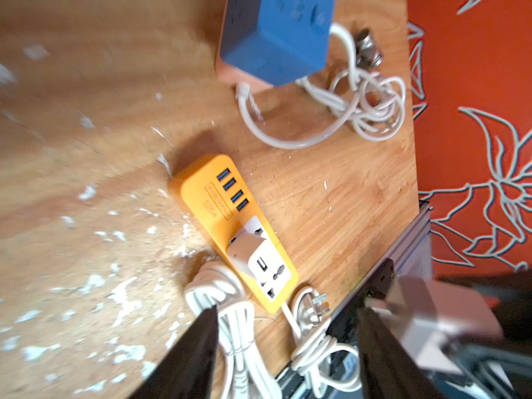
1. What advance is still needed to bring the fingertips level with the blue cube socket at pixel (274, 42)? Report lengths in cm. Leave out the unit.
11.3
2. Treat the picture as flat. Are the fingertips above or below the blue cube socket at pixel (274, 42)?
below
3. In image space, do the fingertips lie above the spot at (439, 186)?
no
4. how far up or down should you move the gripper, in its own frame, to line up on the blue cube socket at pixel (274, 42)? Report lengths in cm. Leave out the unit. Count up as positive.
9.2
